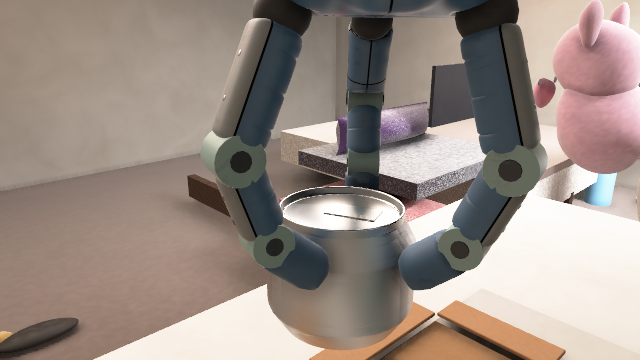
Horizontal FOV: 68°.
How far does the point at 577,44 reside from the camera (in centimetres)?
135.5

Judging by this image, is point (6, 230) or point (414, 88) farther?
point (414, 88)

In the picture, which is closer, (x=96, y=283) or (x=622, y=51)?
(x=622, y=51)

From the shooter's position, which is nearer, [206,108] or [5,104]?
[5,104]

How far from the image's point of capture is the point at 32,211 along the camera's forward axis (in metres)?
3.33

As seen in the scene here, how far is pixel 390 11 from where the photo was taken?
0.437 feet

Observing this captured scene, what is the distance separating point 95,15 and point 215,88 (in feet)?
4.22

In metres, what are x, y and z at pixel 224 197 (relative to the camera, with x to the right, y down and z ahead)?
(-0.032, 0.006, 0.158)

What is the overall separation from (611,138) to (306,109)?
459.7 cm

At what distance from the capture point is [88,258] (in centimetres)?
265.3

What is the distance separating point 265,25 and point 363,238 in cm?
9.1

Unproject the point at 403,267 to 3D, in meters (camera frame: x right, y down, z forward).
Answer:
(0.032, 0.034, 0.181)

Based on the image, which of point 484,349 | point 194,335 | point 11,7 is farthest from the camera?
point 11,7

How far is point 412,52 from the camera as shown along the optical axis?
503.7cm

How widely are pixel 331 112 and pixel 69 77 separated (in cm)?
308.9

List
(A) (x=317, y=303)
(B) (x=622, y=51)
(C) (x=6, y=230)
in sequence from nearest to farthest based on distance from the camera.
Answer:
(A) (x=317, y=303)
(B) (x=622, y=51)
(C) (x=6, y=230)

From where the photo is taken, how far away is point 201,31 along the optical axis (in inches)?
180.65

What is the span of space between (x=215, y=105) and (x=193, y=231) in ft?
7.18

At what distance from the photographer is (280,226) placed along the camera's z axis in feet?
0.54

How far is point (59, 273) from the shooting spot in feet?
8.17

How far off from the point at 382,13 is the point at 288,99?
215.16 inches

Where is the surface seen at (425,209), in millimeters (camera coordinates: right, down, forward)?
(504, 141, 2250)

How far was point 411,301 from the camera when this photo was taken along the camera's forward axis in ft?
0.70
